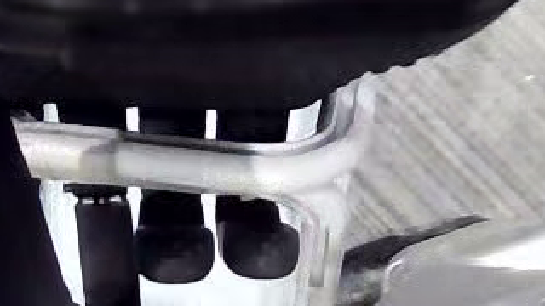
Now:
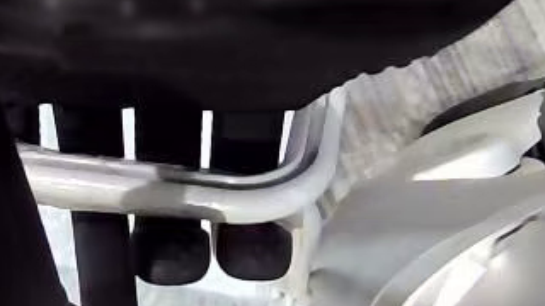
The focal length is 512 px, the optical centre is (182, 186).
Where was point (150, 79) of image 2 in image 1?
on the gripper
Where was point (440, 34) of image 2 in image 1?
on the gripper
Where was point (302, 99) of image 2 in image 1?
on the gripper
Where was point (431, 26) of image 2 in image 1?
on the gripper
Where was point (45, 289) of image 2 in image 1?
on the gripper
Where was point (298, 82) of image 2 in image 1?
on the gripper
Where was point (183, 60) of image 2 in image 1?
on the gripper
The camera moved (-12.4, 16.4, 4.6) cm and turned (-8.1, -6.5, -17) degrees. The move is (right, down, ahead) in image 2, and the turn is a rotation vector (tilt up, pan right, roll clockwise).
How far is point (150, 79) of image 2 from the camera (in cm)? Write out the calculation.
Same point in image 1: it moves with the camera, so can't triangulate
Depth ≈ 6.8 cm
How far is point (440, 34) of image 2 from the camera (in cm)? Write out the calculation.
Same point in image 1: it moves with the camera, so can't triangulate
Depth ≈ 6.4 cm
